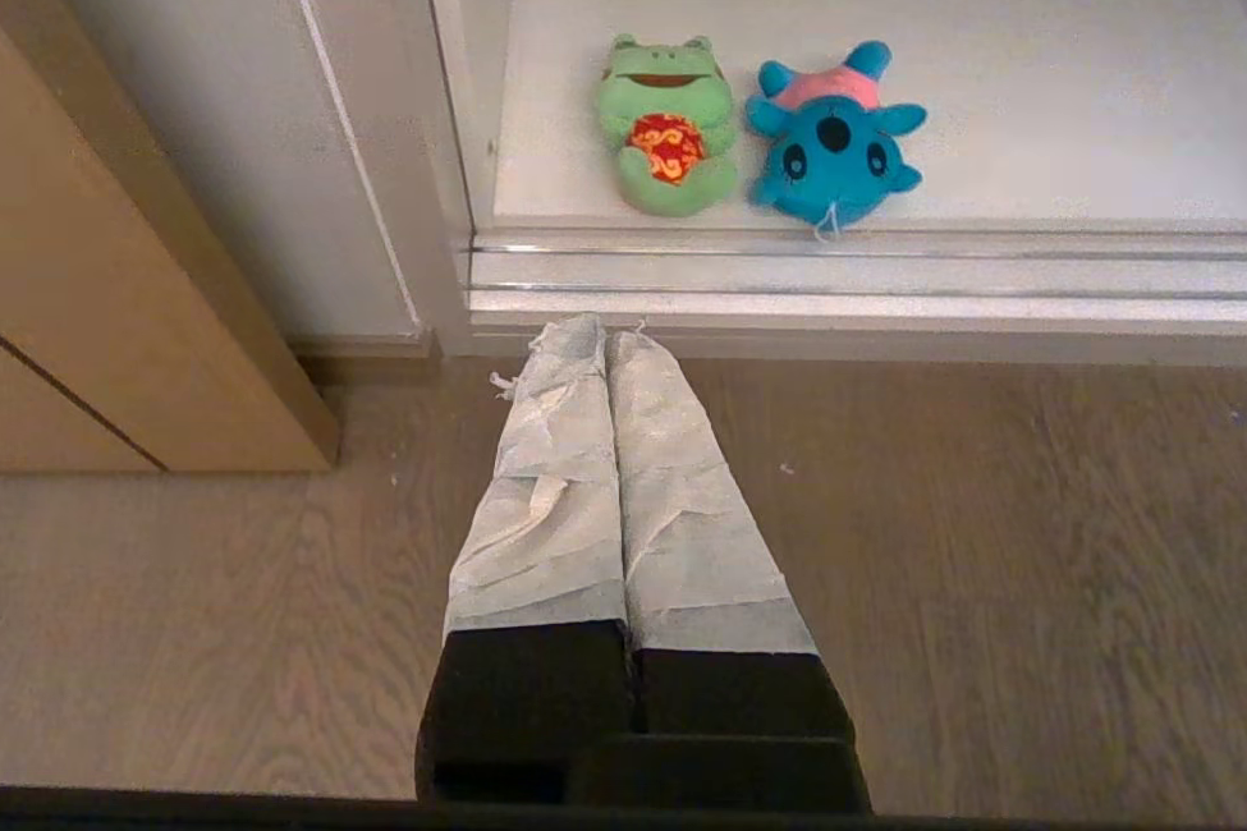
how far and which way, in camera directions (left/right, up/down, forward/back), is the green frog plush at x=663, y=91 from the blue plush toy at x=833, y=170? (in m) Positive means right and down and forward.
[-0.138, -0.084, 0.046]
In this gripper camera view, is the green frog plush at x=663, y=91 narrow enough to fit between fingers that open to 0.3 metres? Write 1 for yes and 0 for no.
1
